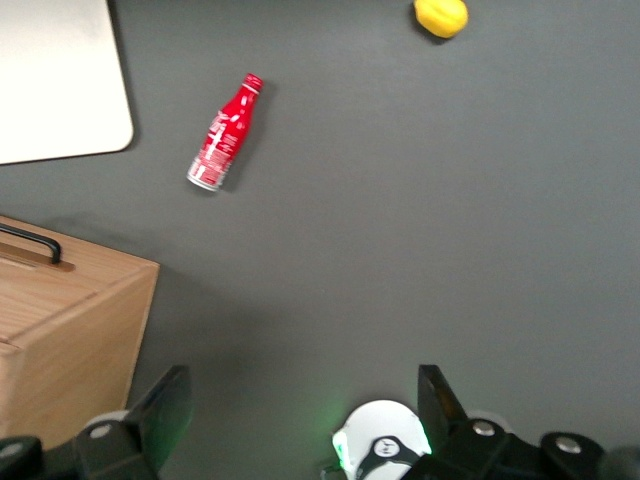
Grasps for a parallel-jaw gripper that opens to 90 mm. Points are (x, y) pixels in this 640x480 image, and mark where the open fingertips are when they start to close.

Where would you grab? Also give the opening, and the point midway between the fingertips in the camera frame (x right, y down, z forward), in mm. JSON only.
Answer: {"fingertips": [[209, 121], [250, 143]], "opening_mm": 73, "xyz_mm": [-151, -173, 616]}

